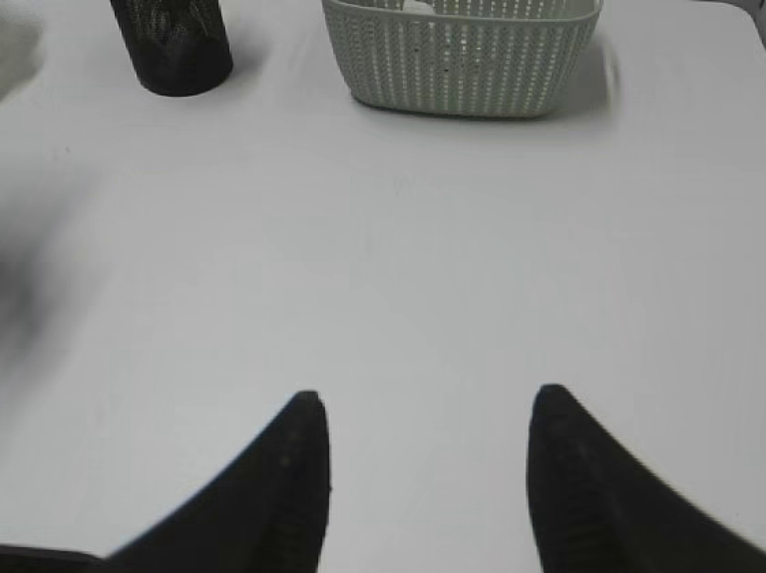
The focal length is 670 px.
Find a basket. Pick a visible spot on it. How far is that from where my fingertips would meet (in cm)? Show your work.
Where the fingertips would meet: pixel (433, 442), depth ≈ 12.1 cm
Basket: pixel (474, 57), depth ≈ 47.0 cm
Ahead = object depth - fingertip depth = 47.0 - 12.1 = 34.9 cm
Right of the fingertips ≈ 2.5 cm
Down from the fingertips ≈ -19.6 cm
Total distance = √(ahead² + right² + down²) = √(34.9² + 2.5² + (-19.6)²) = 40.1 cm
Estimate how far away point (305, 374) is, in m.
0.376
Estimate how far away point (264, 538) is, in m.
0.077
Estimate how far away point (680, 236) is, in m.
0.446
